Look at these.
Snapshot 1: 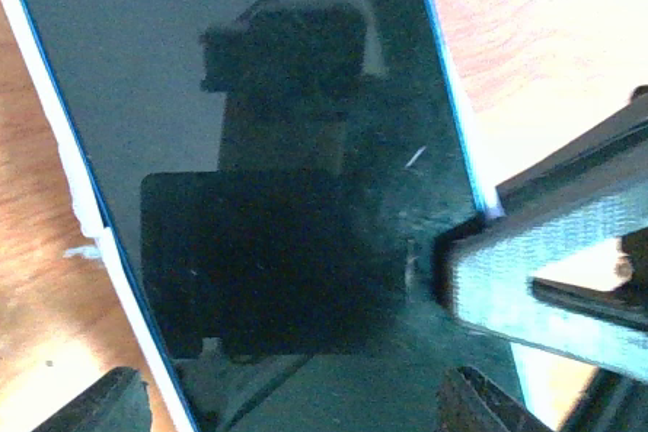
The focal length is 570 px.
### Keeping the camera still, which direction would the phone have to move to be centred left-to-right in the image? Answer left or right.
right

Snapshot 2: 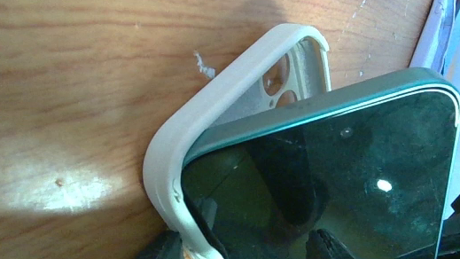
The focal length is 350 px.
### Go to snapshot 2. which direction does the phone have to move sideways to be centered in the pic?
left

